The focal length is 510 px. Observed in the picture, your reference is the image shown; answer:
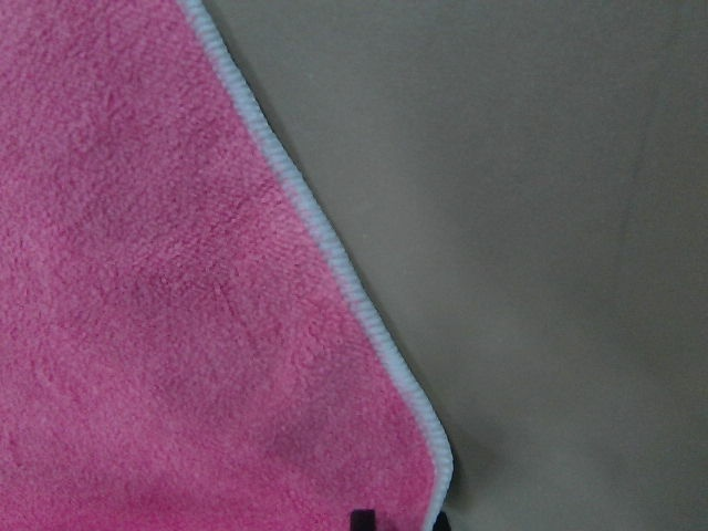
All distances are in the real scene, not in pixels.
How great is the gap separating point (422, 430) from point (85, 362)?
12.7 centimetres

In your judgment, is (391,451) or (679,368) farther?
(391,451)

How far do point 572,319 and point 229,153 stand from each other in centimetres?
10.7

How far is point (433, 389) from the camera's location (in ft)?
0.500

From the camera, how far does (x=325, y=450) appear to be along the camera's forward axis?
0.549 feet

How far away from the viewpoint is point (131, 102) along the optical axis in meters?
0.159

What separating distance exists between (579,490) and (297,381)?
0.089 m

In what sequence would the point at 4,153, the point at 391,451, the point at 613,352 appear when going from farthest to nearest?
the point at 4,153 → the point at 391,451 → the point at 613,352

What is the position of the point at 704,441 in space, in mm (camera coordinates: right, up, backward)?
(90, -46, -131)

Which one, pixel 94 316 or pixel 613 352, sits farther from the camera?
pixel 94 316

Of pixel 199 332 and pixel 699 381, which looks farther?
pixel 199 332

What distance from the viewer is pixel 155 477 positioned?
0.193m

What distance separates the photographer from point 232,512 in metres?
0.186

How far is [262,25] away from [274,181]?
0.043 m

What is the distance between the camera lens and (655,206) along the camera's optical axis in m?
0.121

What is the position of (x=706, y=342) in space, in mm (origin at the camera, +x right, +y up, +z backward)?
(87, -19, -125)

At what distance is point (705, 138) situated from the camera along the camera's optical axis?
0.375 feet

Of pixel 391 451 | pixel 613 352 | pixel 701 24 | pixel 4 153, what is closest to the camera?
pixel 701 24

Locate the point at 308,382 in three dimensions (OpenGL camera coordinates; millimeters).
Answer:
(-15, -38, -162)

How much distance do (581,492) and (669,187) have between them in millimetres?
88

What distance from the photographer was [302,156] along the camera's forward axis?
147mm

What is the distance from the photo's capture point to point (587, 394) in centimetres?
13.8

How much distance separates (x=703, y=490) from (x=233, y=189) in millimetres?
155
